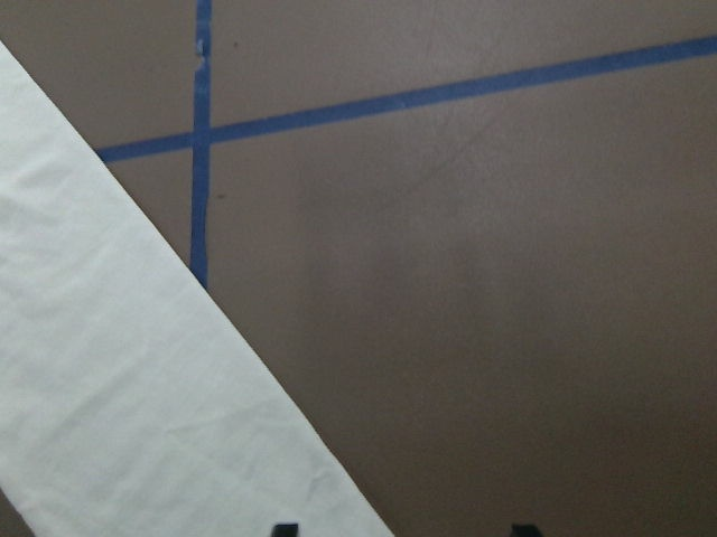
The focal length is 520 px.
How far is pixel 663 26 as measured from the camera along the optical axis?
0.817 feet

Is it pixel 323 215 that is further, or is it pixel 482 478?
pixel 323 215

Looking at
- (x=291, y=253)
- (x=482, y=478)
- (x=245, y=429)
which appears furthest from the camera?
(x=291, y=253)

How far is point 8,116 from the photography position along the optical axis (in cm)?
31.8

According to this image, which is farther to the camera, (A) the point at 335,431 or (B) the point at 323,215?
(B) the point at 323,215

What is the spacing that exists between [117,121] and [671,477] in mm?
326

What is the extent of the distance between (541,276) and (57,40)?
325 millimetres

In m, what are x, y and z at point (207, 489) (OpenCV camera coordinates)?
(-0.068, 0.100, 0.231)

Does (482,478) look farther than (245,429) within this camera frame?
No

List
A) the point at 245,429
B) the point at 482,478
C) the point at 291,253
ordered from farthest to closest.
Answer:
the point at 291,253, the point at 245,429, the point at 482,478

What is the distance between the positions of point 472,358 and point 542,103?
0.421 ft

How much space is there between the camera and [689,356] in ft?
0.690

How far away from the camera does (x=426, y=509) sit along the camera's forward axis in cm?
21.4

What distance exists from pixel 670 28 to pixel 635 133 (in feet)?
0.193

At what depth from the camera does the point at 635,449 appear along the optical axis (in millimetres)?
205

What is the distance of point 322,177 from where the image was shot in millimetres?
264

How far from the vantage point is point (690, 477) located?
19.9 centimetres

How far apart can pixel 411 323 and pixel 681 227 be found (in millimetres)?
124

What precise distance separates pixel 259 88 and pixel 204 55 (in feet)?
0.146

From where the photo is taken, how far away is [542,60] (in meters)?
0.257

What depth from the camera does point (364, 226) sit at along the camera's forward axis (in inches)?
9.94

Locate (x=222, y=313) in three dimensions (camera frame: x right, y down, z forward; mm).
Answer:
(-67, 23, 253)

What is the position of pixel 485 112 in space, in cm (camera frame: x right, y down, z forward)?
(6.2, -7.6, 25.6)
